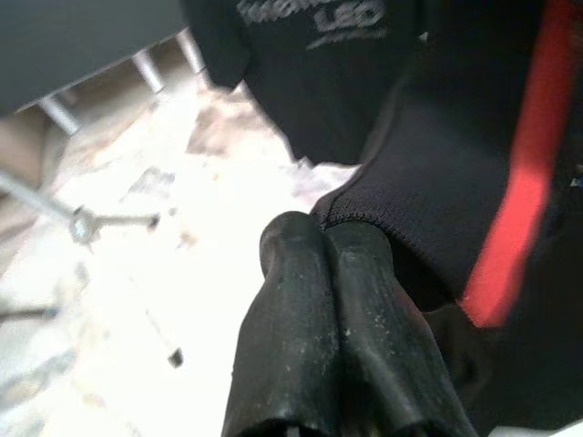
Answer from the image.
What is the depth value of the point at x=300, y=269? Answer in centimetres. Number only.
6.9
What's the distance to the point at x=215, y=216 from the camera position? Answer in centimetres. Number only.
103.4
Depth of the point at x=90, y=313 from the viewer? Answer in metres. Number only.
0.956
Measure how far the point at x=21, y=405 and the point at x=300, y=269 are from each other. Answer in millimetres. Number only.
1109
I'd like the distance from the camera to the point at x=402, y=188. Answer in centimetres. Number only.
10.9
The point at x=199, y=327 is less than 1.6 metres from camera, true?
yes
